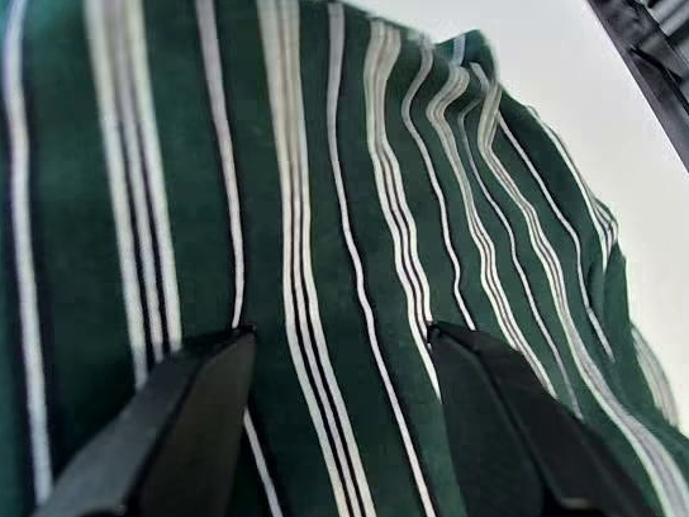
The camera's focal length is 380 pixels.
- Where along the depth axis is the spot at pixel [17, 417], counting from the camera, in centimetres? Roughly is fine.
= 8
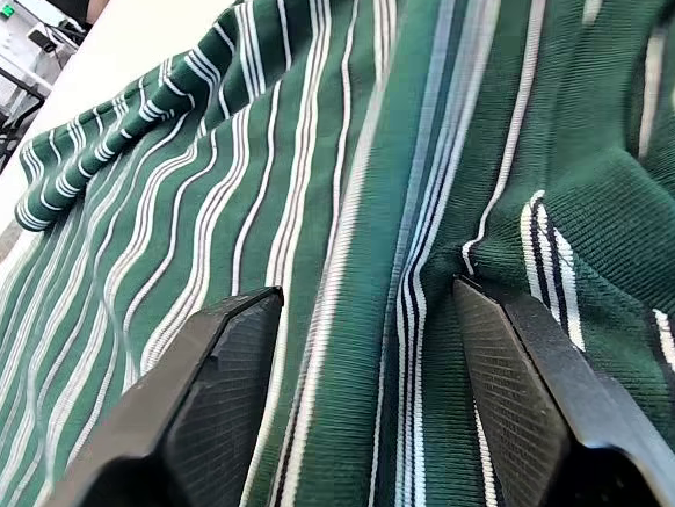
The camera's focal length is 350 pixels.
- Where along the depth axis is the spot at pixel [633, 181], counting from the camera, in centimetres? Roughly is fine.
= 8
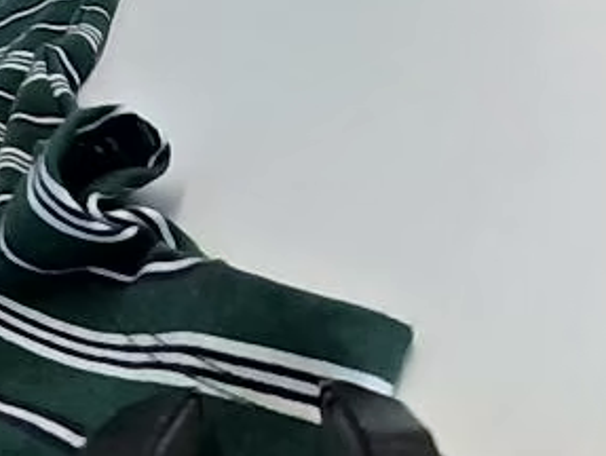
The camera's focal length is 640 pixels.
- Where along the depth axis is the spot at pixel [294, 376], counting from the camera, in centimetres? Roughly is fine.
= 11
